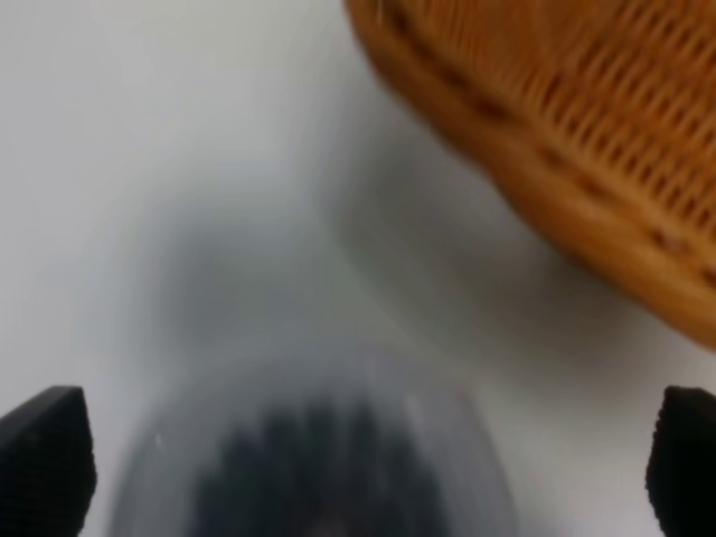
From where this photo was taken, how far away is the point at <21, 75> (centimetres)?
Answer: Approx. 25.4 centimeters.
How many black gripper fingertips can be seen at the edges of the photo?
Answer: Two
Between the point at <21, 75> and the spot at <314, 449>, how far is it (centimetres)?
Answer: Approx. 17.4 centimeters.
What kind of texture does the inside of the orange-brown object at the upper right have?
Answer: It has a woven, wicker-like texture with rows of small dark gaps.
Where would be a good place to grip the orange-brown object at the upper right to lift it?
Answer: By its thick rim
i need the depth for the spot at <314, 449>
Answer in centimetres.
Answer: Approx. 21.3 centimeters.
